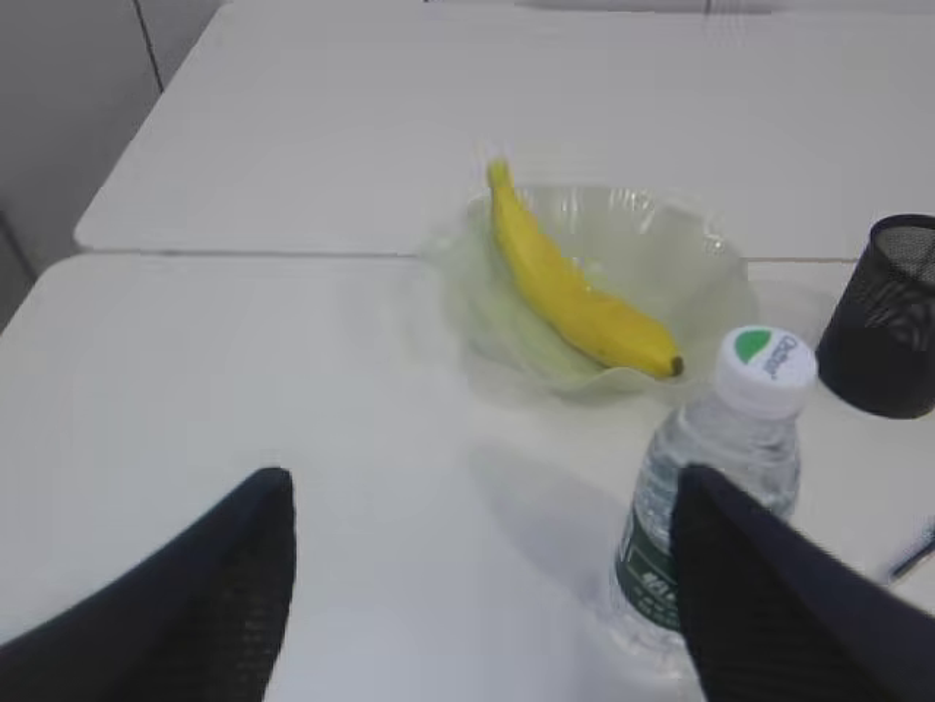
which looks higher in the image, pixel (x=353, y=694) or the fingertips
The fingertips
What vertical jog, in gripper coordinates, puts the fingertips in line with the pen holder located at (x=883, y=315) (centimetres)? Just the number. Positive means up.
-7.6
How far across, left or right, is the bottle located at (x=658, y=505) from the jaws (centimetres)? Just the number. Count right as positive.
7.3
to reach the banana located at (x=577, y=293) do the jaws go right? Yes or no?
Yes
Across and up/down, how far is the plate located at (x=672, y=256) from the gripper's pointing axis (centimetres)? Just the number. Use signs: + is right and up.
[14.6, -7.0]
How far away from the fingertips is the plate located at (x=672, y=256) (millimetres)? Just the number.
446
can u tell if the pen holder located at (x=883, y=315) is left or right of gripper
right
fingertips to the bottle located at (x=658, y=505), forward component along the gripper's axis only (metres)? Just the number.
0.145
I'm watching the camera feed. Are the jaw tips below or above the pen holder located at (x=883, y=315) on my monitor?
Below
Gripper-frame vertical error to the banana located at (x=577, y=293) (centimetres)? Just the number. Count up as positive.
-8.0
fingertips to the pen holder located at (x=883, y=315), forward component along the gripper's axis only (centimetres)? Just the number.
30.6
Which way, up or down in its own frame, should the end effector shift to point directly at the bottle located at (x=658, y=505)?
down
